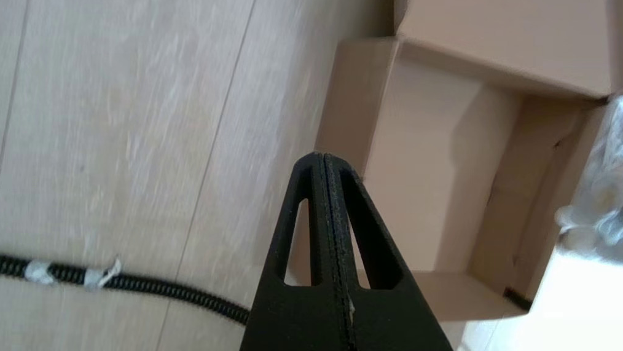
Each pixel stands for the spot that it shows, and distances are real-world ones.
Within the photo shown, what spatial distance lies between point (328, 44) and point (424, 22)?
5.00 inches

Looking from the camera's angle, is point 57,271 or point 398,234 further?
point 398,234

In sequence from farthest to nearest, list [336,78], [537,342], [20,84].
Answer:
[537,342], [336,78], [20,84]

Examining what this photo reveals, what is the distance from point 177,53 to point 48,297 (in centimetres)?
30.2

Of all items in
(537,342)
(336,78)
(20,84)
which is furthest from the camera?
(537,342)

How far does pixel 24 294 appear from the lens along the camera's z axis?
0.41 meters

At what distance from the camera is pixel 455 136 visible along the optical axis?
58.0cm

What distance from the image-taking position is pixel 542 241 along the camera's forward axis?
0.54 m

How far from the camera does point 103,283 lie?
16.90 inches

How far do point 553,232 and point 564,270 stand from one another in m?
0.32

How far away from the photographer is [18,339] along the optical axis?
1.355ft

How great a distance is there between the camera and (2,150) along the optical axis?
370mm

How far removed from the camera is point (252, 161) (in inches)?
18.78

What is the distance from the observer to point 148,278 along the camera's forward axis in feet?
1.49

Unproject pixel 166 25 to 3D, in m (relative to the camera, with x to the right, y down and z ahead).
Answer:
(-0.150, -0.155, 0.405)

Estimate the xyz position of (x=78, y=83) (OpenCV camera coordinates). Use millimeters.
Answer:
(-232, -92, 384)

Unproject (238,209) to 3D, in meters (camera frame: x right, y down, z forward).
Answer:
(-0.090, 0.041, 0.484)

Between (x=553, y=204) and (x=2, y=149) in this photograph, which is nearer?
(x=2, y=149)

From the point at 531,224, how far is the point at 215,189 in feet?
1.41

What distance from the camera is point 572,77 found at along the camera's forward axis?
0.48 m

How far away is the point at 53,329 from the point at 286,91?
38.1 cm

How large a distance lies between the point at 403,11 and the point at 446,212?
32.6 cm
